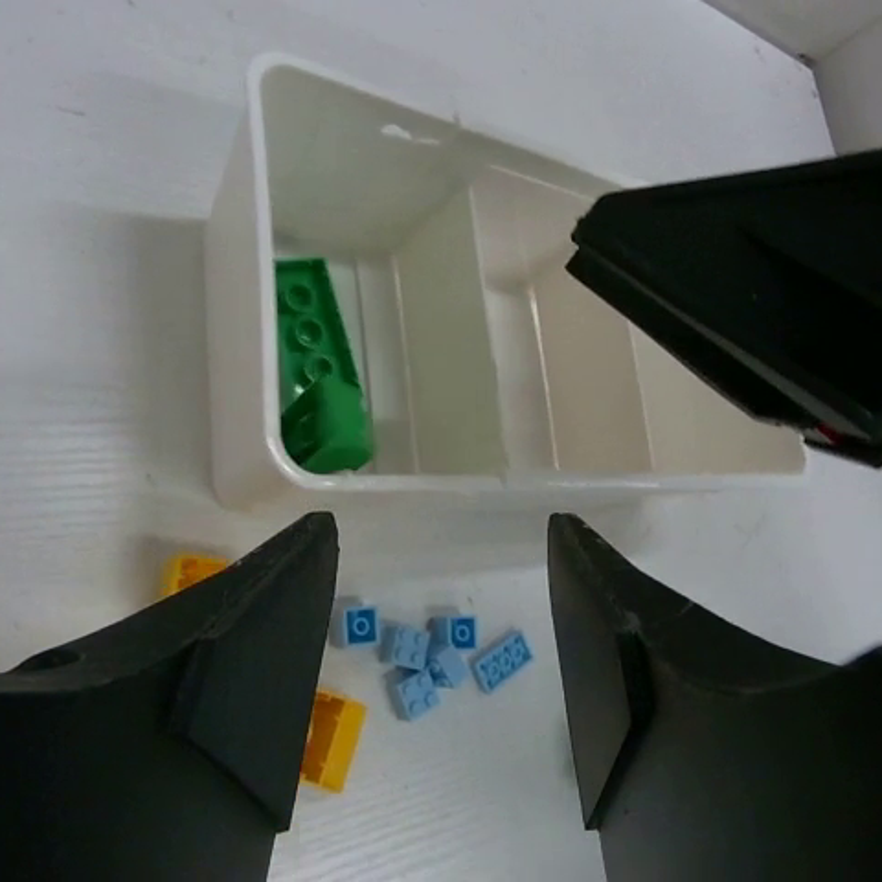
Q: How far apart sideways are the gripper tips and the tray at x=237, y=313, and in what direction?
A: left by 7.1 cm
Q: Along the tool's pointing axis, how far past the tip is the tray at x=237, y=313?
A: 9.8 cm
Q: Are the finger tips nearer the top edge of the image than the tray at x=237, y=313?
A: no
